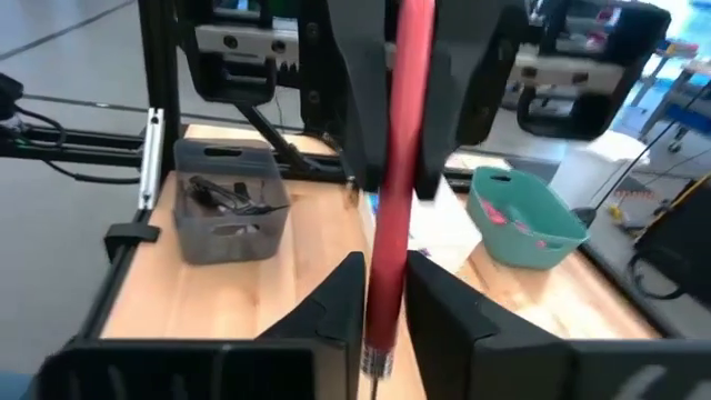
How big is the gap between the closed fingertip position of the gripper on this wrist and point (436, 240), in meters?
0.38

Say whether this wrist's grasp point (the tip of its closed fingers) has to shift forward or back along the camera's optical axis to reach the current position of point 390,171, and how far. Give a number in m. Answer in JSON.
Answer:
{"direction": "back", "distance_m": 0.020}

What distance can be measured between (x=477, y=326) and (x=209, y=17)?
0.499ft

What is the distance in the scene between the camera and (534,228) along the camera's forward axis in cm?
67.1

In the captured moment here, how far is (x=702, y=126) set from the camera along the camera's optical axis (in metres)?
3.54

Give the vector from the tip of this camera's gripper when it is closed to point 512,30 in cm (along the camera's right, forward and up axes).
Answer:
(4.5, 1.4, 7.8)

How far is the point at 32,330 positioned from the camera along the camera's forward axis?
1.15 meters

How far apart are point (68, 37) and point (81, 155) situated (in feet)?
12.30

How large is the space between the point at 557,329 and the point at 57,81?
329.1 centimetres

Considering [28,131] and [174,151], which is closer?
[174,151]

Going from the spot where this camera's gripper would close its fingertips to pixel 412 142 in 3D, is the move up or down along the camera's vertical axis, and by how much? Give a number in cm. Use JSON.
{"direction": "up", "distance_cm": 3.3}

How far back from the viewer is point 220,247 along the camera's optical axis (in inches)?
17.31

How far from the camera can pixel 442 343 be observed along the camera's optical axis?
0.07 meters

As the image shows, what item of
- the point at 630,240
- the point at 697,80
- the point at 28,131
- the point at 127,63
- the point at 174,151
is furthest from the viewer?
the point at 697,80

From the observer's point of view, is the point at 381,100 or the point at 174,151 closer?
the point at 381,100

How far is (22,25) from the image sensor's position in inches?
124.96

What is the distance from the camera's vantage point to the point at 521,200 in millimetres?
709

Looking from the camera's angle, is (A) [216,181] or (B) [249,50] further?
(A) [216,181]

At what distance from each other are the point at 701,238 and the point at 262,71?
2.65 meters

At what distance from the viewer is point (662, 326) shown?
524 millimetres

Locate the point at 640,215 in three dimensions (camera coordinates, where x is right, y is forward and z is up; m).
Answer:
(2.265, 2.805, -0.099)

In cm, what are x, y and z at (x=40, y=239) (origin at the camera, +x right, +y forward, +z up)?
(-125.7, 143.5, -14.9)

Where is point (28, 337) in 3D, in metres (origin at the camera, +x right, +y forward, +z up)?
(-1.022, 1.125, -0.425)

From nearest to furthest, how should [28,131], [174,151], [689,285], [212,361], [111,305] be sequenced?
[212,361]
[111,305]
[174,151]
[28,131]
[689,285]

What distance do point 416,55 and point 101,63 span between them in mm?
3699

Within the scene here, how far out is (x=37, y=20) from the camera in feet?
10.91

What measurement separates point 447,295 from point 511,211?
2.315 feet
